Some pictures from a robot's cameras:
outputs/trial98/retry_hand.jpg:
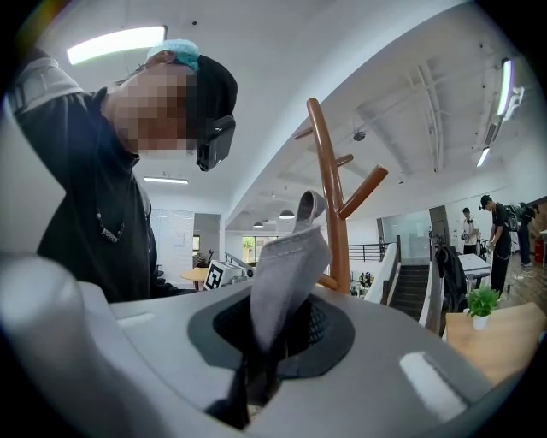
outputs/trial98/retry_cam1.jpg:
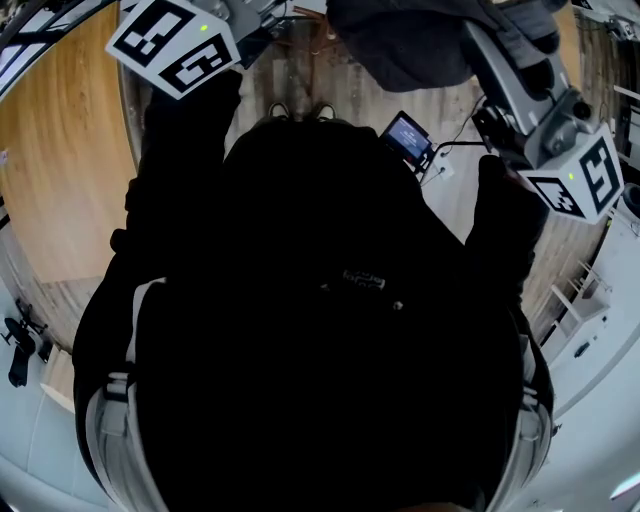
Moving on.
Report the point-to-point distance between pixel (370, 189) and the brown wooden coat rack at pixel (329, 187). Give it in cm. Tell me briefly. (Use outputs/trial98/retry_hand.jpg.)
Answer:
I get 7.3 cm.
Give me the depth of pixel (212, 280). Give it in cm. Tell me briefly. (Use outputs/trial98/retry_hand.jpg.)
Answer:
The camera is 24.6 cm from pixel (212, 280).
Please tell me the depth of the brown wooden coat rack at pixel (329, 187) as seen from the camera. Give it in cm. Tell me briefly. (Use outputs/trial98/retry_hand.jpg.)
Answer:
Looks like 21.6 cm.
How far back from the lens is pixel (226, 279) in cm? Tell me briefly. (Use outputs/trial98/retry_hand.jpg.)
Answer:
Its depth is about 22.9 cm.
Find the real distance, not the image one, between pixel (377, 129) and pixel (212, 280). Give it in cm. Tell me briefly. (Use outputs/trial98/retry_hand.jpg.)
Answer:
Roughly 351.0 cm.
